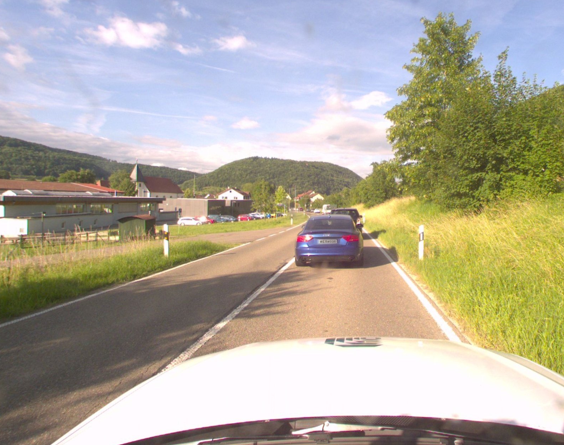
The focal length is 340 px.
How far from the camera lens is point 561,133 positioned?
1299 centimetres

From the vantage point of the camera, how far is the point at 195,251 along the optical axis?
12.4 metres

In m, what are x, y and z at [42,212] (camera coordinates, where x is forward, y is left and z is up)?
(54.32, 31.49, 1.48)

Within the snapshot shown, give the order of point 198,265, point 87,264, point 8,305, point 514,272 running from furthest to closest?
1. point 198,265
2. point 87,264
3. point 8,305
4. point 514,272

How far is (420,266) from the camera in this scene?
7815 mm

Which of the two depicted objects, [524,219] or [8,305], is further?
[524,219]

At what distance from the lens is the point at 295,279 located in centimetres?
775

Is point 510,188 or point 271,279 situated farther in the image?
point 510,188

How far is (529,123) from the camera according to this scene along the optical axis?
1370cm

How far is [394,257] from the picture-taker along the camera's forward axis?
10559mm

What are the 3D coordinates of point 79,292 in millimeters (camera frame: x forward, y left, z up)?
(7134, 3511, -1226)

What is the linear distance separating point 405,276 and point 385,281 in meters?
0.63

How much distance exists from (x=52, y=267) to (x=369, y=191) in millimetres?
56358

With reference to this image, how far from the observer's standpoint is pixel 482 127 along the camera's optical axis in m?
14.2

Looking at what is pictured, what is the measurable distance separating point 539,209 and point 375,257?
5.45 metres

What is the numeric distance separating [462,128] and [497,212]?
601 cm

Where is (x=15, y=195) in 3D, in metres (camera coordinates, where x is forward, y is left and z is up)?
(56.91, 36.33, 4.01)

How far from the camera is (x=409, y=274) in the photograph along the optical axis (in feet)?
24.8

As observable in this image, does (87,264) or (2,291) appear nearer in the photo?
(2,291)

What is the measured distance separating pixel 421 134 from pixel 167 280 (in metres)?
18.9

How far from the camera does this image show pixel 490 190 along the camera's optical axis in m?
14.9

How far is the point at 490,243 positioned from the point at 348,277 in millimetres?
3652

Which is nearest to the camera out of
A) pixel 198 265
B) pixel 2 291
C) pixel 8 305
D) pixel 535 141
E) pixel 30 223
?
pixel 8 305
